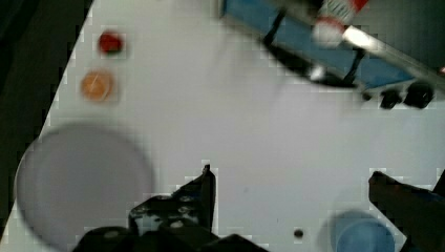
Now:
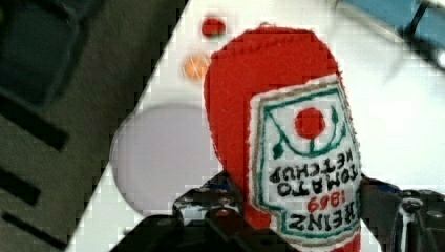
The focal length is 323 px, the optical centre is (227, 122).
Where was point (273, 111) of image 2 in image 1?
out of view
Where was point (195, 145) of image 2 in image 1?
[313, 135]
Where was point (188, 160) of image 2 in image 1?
[307, 151]
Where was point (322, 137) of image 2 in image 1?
out of view
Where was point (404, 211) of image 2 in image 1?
on the gripper
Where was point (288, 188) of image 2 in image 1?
out of view
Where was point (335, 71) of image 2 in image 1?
moved
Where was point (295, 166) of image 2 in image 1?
out of view
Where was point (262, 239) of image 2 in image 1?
on the gripper
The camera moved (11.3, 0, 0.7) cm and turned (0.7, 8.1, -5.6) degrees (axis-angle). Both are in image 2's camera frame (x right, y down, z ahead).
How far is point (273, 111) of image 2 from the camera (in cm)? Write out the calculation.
In image 1: out of view, so can't triangulate
Estimated depth ≈ 12.6 cm
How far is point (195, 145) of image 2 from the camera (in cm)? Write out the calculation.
In image 1: (313, 135)
Lens distortion: small
Corrected for the turn = (313, 135) rotated by (-0.7, -8.1, 5.6) degrees = (264, 144)
Parallax in x = 264 - 195 = 69 px
Pixels from centre = 264 - 227 = 37 px
Depth = (focal length × move right - pixels from centre × move ahead) / parallax = (323 × 11.3 - 37 × 0.7) / 69 = (3649.9 - 25.9) / 69 = 3624 / 69 = 52.5 cm
